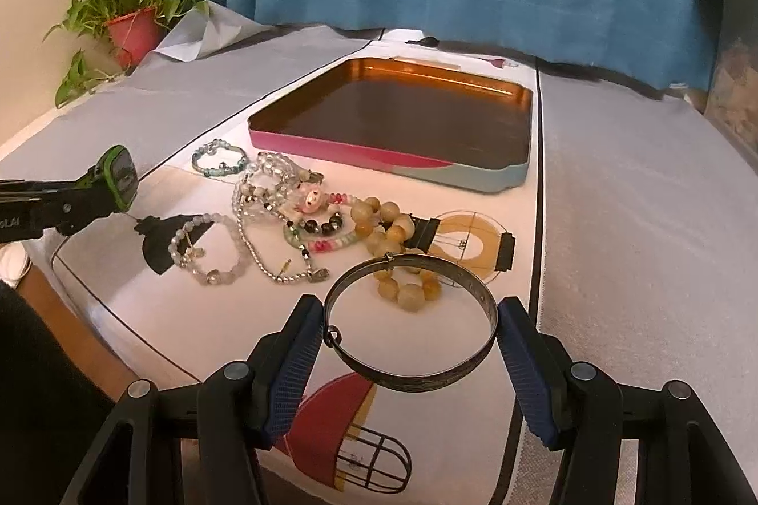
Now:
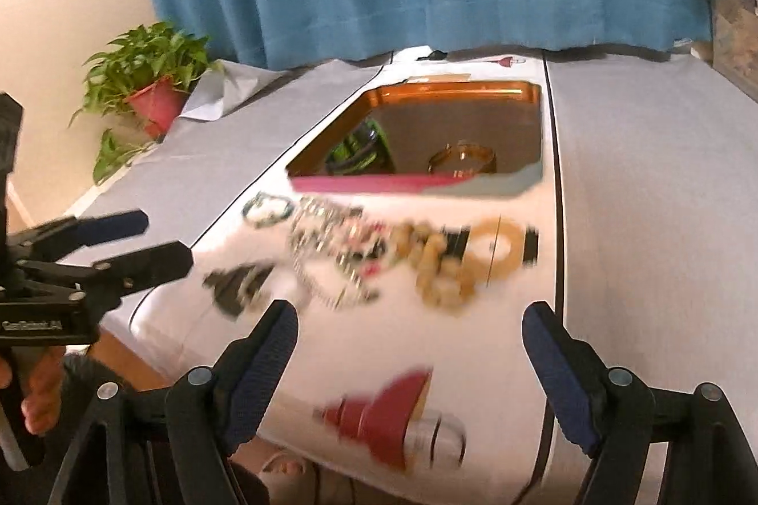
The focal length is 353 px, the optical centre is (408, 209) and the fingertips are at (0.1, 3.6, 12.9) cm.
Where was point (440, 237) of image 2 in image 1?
[406, 222]
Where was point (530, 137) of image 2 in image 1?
[516, 138]
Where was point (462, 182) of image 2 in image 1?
[438, 167]
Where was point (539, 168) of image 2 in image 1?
[523, 170]
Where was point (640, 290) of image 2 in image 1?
[613, 313]
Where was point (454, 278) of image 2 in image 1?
[416, 271]
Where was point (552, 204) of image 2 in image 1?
[532, 211]
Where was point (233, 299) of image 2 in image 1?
[163, 251]
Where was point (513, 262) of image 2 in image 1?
[484, 264]
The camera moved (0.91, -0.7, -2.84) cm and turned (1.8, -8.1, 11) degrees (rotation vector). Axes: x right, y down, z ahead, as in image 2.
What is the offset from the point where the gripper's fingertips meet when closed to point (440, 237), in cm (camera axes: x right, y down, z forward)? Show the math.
In image 1: (406, 222)
Lens distortion: small
Corrected for the turn = (406, 222) rotated by (-1.8, 8.1, -11) degrees = (460, 229)
Parallax in x = 460 - 440 = 20 px
Pixels from centre = 460 - 408 = 52 px
Depth = (focal length · move right - pixels from centre · move ahead) / parallax = (353 · 0.91 - 52 · (-2.84)) / 20 = (321.23 - (-147.68)) / 20 = 468.91 / 20 = 23.4 cm
Right of the camera = (x - centre x) · depth / focal length = (440 - 408) · 23.4 / 353 = 2.1 cm
Down from the camera = (y - centre y) · depth / focal length = (237 - 209) · 23.4 / 353 = 1.9 cm
Offset = (right, down, depth) - fingertips = (2.1, 1.9, 23.4) - (0.1, 3.6, 12.9) = (2.0, -1.7, 10.5) cm
Would the fingertips close on that exact spot? no
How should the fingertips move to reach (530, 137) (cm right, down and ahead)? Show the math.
In image 1: (516, 138)
Lens distortion: too large to triangulate
Depth by eye ≈ 33.7 cm
Right of the camera ≈ 12.3 cm
Down from the camera ≈ -7.3 cm
Offset = (right, down, depth) - fingertips = (12.3, -7.3, 33.7) - (0.1, 3.6, 12.9) = (12.2, -10.9, 20.8) cm
Would the fingertips close on that exact spot? no
